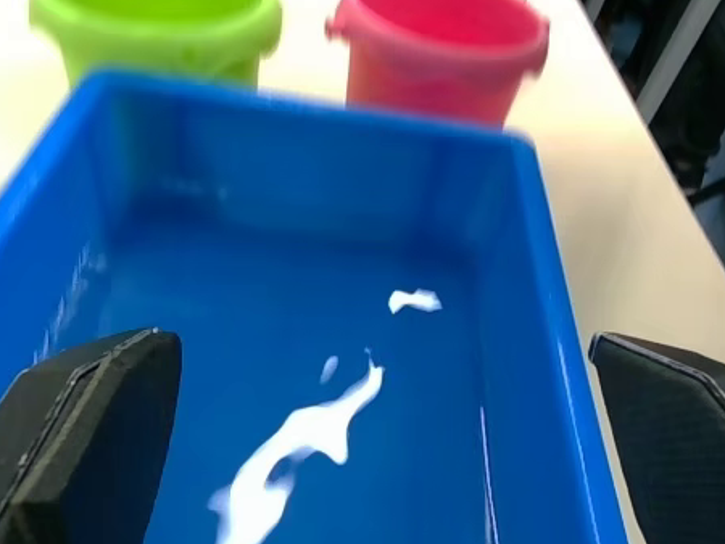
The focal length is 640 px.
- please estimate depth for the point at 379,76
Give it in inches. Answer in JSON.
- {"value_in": 11.8}
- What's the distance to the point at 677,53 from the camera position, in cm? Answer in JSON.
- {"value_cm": 122.8}
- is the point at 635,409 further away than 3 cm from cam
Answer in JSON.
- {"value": true}
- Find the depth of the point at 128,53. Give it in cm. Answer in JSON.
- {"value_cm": 25.6}
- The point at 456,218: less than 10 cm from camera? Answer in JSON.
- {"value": false}
